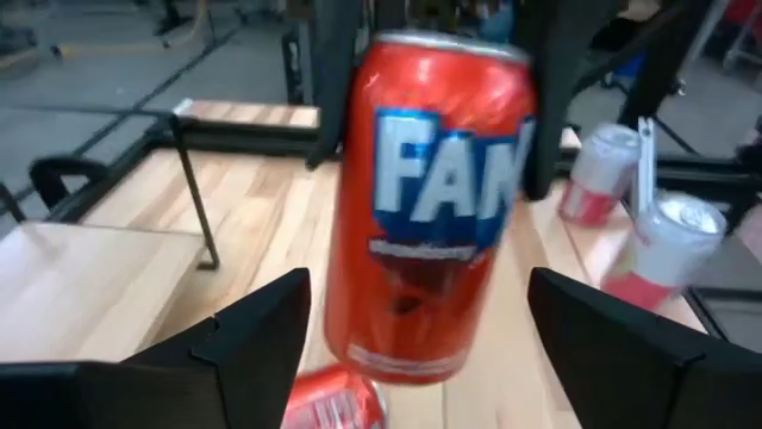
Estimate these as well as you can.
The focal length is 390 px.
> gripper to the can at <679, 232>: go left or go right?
right
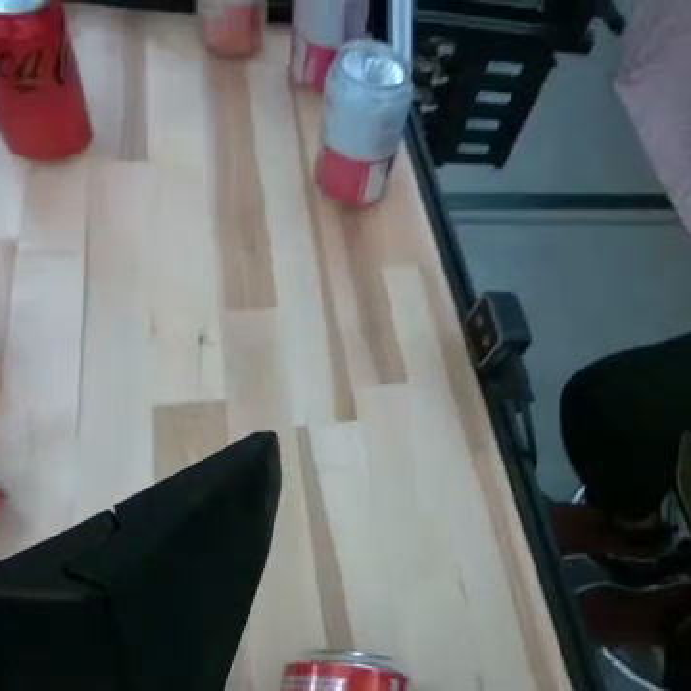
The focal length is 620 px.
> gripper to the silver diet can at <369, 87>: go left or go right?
left
